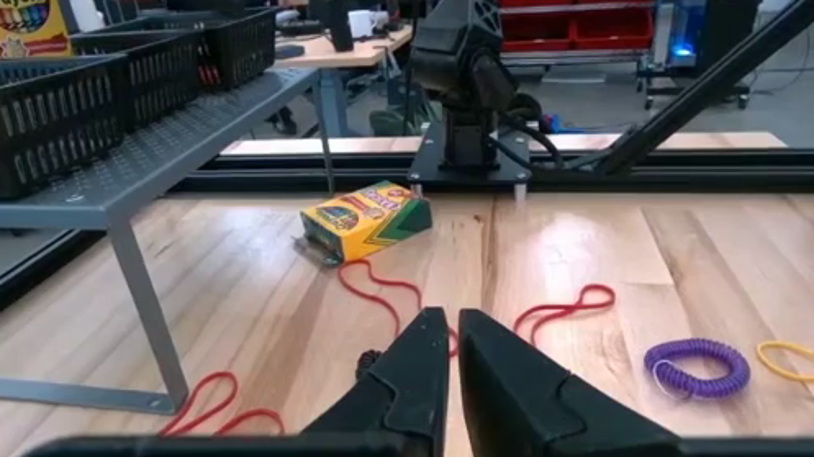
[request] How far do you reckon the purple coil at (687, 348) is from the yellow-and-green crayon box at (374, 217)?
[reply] Approx. 0.260 m
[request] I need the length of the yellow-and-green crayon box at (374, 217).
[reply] Approx. 0.108 m
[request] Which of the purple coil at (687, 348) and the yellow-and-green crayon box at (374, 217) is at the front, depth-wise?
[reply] The purple coil
